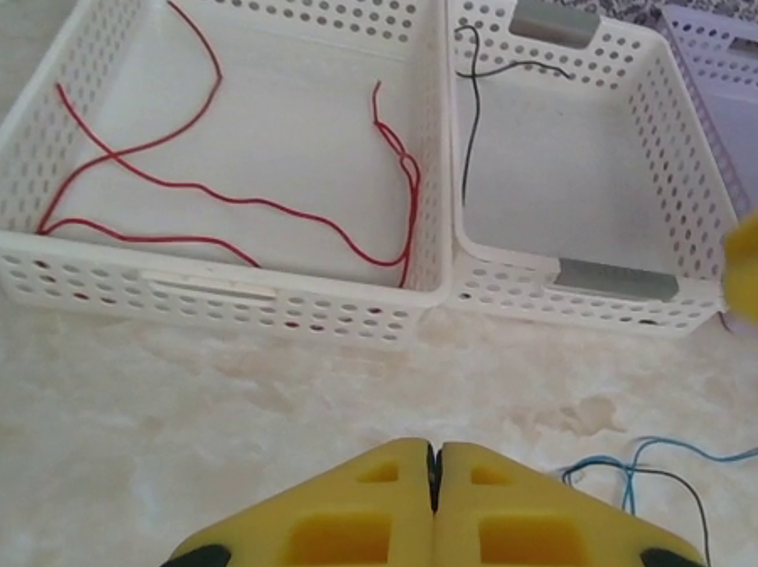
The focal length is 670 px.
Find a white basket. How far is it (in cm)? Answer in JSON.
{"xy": [309, 24], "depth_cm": 58.8}
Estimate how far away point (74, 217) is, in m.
0.424
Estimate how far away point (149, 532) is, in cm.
32.8
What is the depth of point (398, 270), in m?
0.463
